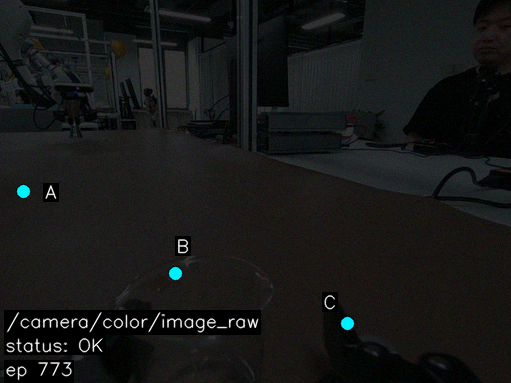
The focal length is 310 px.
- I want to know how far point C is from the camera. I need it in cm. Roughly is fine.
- 12 cm
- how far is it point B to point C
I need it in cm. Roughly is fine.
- 9 cm
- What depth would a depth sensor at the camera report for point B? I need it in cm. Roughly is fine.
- 17 cm
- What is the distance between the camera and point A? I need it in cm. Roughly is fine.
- 45 cm
